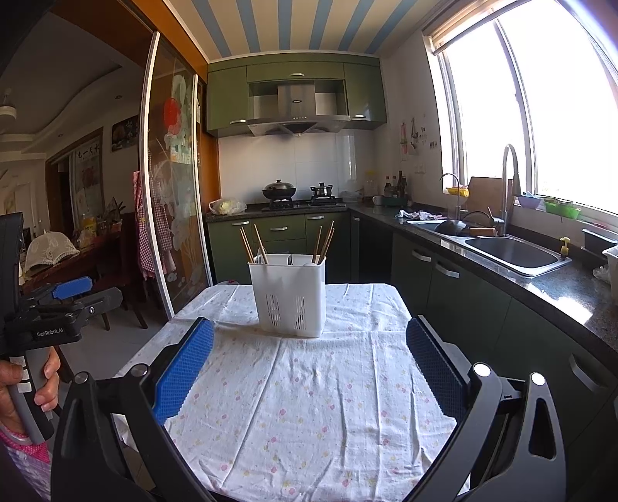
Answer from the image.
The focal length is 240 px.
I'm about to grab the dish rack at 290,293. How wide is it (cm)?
14.1 cm.
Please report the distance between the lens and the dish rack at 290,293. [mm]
441 mm.
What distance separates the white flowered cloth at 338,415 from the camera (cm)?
27.6 cm.
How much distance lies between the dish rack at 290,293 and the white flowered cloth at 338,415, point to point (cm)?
23.6 cm.
